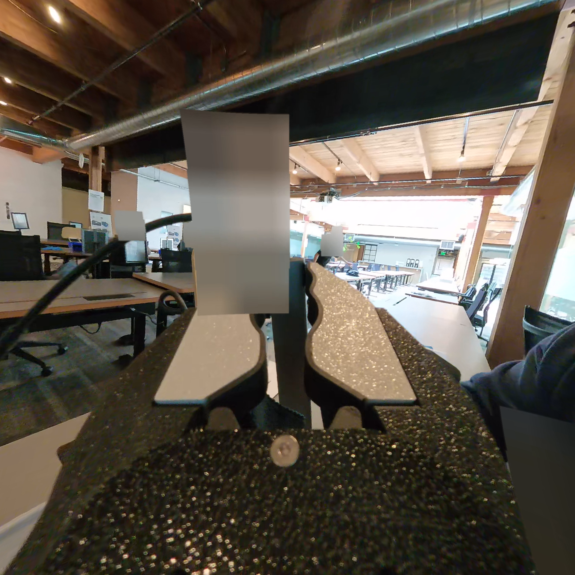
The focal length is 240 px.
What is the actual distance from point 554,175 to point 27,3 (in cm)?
523.0

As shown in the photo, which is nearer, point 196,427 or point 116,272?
point 196,427

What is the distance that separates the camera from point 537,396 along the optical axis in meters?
0.35

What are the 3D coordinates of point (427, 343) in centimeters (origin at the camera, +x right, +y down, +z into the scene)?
(71.7, 28.6, 123.5)

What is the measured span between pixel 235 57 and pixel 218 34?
0.27 metres

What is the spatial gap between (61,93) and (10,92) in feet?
3.80

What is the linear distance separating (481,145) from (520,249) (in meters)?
4.17

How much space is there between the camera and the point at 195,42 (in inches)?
114.34

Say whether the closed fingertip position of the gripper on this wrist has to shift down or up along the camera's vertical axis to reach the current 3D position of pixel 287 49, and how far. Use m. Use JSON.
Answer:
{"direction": "up", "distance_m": 2.005}

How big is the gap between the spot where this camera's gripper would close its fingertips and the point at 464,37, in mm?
2865

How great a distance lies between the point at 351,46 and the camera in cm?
179.4

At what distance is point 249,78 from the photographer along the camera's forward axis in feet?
7.59

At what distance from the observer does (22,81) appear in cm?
358.1

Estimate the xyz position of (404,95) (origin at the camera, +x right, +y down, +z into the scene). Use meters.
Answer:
(1.010, -1.656, 2.083)

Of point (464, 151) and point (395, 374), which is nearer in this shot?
point (395, 374)

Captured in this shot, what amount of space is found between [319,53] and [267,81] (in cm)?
57.2

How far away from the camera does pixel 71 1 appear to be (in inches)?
85.13

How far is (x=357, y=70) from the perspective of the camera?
2273 mm

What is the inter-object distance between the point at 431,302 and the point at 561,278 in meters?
3.44

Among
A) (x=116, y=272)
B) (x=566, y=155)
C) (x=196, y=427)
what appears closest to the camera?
(x=196, y=427)

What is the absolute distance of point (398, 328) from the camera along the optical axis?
83mm

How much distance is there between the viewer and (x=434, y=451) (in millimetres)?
52

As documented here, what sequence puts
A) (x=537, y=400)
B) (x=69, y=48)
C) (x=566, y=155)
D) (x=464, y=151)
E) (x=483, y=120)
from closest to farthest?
(x=537, y=400), (x=566, y=155), (x=69, y=48), (x=483, y=120), (x=464, y=151)

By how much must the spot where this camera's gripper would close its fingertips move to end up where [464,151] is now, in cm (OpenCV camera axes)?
(344.3, -263.9, 454.5)

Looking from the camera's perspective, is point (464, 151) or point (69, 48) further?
point (464, 151)

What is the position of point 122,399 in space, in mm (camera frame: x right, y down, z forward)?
(-42, 29, 62)

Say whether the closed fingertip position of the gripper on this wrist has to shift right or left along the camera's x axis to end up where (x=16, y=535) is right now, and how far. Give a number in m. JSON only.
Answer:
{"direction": "left", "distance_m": 0.242}
